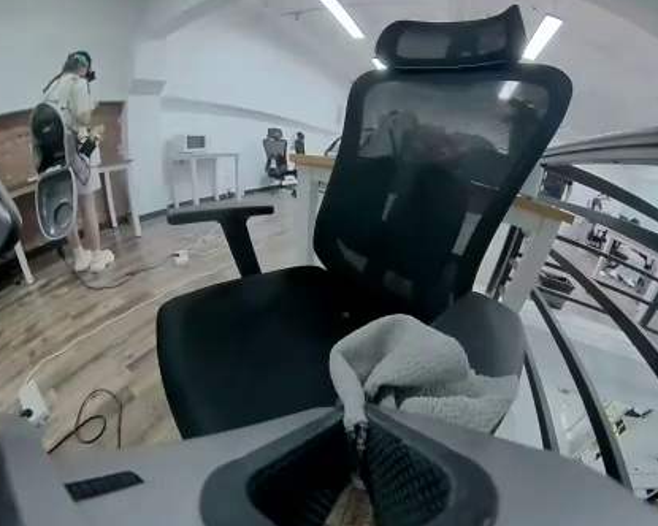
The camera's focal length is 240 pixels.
Between the point at (183, 282) and the point at (433, 284), the nearer to the camera turns out to be the point at (433, 284).
Between the point at (492, 167) and the point at (200, 162), the nearer to the camera turns out to be the point at (492, 167).
Between the point at (306, 130) and the point at (164, 251), the nearer to the camera turns out to be the point at (164, 251).
The distance between the lens and the point at (544, 306) is 0.61 metres.
